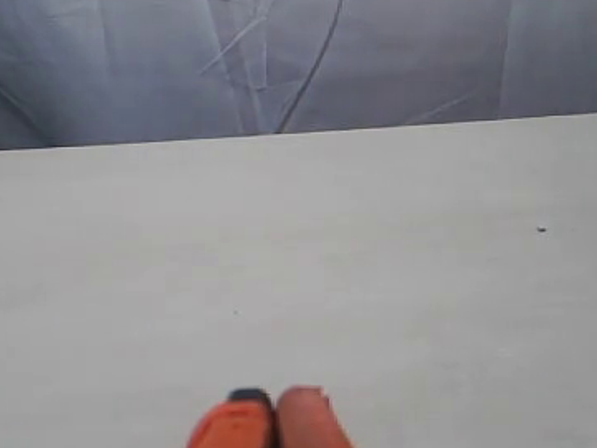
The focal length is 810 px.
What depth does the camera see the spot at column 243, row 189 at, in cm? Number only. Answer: 61.6
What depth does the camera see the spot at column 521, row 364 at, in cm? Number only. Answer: 43.5
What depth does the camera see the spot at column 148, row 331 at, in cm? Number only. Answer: 45.8
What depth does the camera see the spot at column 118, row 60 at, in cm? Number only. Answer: 80.8
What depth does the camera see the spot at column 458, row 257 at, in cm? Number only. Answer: 53.1
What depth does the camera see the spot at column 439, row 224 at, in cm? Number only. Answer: 57.1
